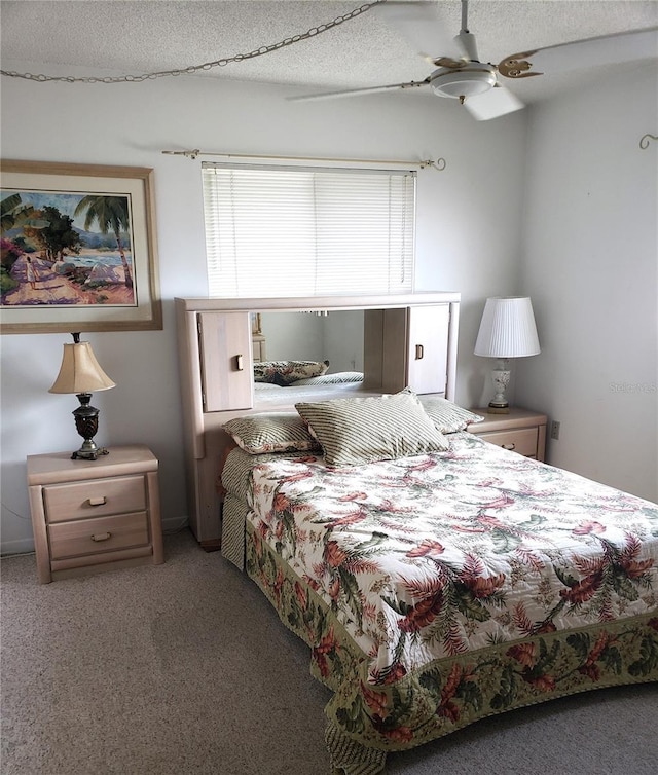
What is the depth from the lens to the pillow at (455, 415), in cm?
328.1
